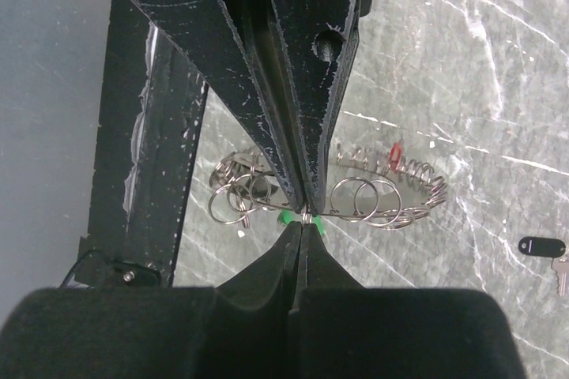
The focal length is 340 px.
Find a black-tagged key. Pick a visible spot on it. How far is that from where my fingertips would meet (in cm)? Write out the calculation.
Where the fingertips would meet: at (301, 231), depth ~ 14.9 cm
Black-tagged key: at (536, 246), depth ~ 38.5 cm
Forward = object depth - fingertip depth = 38.5 - 14.9 = 23.6 cm
Right of the fingertips ~ 25.6 cm
Down from the fingertips ~ 4.8 cm
Total distance = sqrt(forward**2 + right**2 + down**2) = sqrt(23.6**2 + 25.6**2 + 4.8**2) = 35.1 cm
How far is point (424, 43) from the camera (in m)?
0.352
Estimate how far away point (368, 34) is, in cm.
35.5
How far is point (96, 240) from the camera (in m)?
0.432
